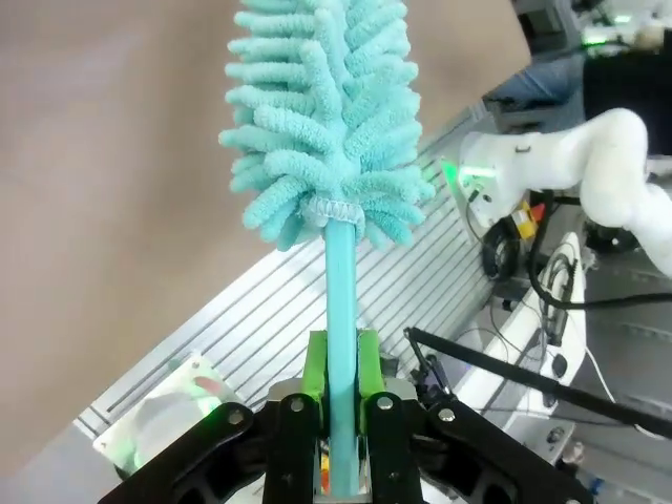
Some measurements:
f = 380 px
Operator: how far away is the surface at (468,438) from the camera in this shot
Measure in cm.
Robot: 9.2 centimetres
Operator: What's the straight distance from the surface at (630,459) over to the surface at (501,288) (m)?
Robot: 2.015 metres
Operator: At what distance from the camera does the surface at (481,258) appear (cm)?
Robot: 88.5 centimetres
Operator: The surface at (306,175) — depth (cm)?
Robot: 11.1 centimetres
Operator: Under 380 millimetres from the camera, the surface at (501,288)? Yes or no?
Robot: no
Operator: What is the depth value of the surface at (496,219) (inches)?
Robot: 32.9 inches
